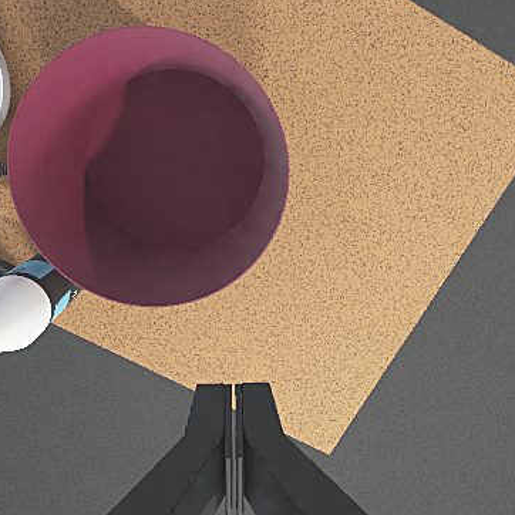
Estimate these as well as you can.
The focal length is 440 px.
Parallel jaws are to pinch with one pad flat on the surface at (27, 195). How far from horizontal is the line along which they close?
3°
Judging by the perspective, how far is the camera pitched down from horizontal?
73°
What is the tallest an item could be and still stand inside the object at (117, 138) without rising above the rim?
0.155 m
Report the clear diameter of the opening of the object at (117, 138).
0.222 m
